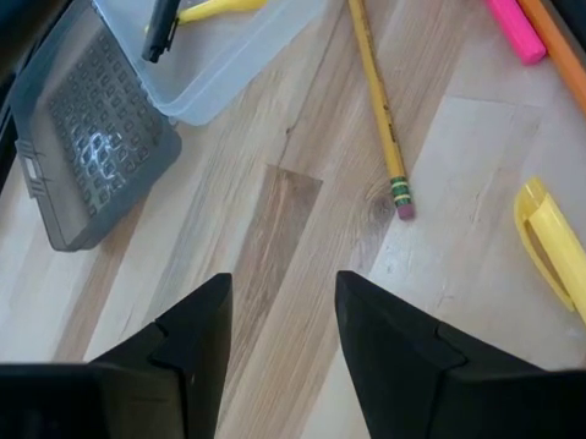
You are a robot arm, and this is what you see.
> If this photo were flipped top-to-bottom, would the yellow pen located at (574, 279) appear to the left or right of the yellow pencil located at (377, 111)?
right
> Scanning the image from right to left, is the yellow pencil located at (377, 111) passed before the yellow pen located at (574, 279)?
no
> If depth is the z coordinate along the optical axis, pointing away from the lens, is the depth of the yellow pencil located at (377, 111) lower than that of the grey lid located at (88, 127)?
yes
> If one sentence says the grey lid located at (88, 127) is not left of centre and another says the grey lid located at (88, 127) is not right of centre, which sentence is wrong, the first or the second?
the first
> Viewed upside down, would the yellow pencil located at (377, 111) look lower in the photo than the yellow pen located at (574, 279)?
yes
> Sorting detections by x ascending, would the grey lid located at (88, 127) come after or before an object sitting exactly at the image centre?
before
